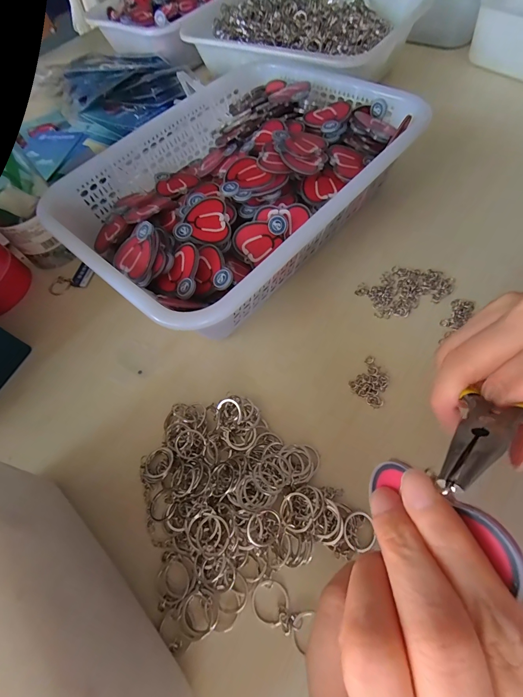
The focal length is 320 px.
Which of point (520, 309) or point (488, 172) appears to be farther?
point (488, 172)

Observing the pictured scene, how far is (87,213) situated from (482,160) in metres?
0.62

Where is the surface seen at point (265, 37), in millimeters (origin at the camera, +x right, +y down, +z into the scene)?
(6, -472, 481)

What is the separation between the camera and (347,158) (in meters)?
0.32

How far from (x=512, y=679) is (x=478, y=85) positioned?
2.201 feet

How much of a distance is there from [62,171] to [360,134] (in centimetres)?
38.5

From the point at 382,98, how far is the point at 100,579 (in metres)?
0.49

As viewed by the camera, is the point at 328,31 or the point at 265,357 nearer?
the point at 265,357

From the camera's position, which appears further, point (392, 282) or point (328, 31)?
point (328, 31)

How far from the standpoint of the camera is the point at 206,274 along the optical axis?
0.28m

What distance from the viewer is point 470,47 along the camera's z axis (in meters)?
0.50

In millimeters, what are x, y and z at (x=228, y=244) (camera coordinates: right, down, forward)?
(-31, -98, 298)

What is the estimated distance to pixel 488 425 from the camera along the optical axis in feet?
0.42

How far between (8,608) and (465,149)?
73.7 centimetres

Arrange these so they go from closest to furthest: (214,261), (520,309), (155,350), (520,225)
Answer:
(520,309), (214,261), (155,350), (520,225)

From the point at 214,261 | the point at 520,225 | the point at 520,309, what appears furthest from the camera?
the point at 520,225

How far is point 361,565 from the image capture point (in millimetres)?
105

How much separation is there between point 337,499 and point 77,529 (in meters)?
0.18

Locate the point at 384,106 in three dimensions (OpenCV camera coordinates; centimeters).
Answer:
(13.4, -26.5, 34.7)

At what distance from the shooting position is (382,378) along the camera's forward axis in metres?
0.27

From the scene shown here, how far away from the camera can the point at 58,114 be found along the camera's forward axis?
1.900 feet

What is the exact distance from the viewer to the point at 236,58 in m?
0.47

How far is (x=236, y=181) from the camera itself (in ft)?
0.99
